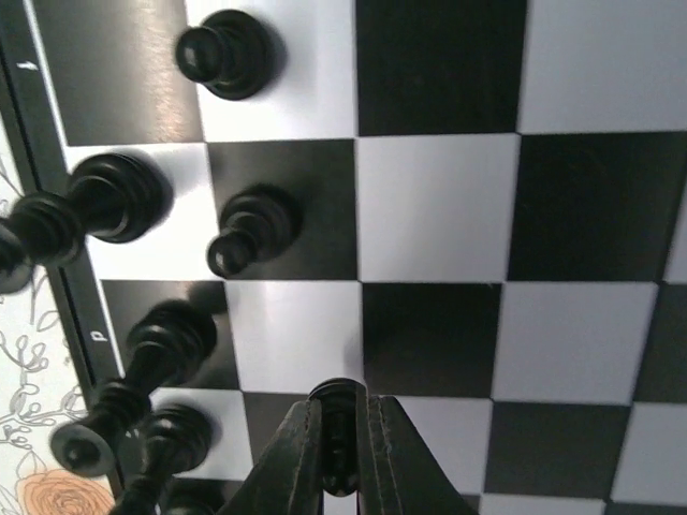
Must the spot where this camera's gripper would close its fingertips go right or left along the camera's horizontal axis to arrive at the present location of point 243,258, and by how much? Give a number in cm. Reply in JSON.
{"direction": "left", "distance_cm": 1.9}

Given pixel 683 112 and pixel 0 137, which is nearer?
pixel 683 112

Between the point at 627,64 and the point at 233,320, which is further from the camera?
the point at 233,320

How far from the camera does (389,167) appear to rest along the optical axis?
0.095 m

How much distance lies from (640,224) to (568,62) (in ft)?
0.118

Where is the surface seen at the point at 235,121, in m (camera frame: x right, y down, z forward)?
(-0.022, -0.028, 0.094)

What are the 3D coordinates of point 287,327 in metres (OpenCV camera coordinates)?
(-0.014, 0.017, 0.111)

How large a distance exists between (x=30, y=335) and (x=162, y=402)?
0.053 metres

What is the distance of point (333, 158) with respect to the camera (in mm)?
95

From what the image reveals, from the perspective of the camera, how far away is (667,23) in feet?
0.265

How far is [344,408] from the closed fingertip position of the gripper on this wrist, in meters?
0.003

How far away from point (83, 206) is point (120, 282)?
3.0 cm

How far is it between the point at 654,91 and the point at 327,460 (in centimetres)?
9.2

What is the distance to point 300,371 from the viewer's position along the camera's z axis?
11.5 cm

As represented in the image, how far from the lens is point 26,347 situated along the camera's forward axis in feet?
0.464

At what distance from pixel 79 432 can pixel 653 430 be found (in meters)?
0.126

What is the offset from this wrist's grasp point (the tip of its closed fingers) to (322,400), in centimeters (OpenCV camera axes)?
(-0.5, -0.5, 0.2)

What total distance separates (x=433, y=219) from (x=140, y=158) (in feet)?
0.211

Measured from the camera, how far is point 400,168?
3.71 inches

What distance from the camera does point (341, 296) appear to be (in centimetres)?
10.6

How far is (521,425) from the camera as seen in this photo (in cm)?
11.4

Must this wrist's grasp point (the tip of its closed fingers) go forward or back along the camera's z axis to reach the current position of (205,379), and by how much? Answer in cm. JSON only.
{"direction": "forward", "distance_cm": 2.4}

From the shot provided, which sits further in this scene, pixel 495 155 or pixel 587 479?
pixel 587 479

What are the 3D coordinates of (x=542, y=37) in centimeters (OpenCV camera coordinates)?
(3.6, -4.0, 8.3)

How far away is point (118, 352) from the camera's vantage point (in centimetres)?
11.8
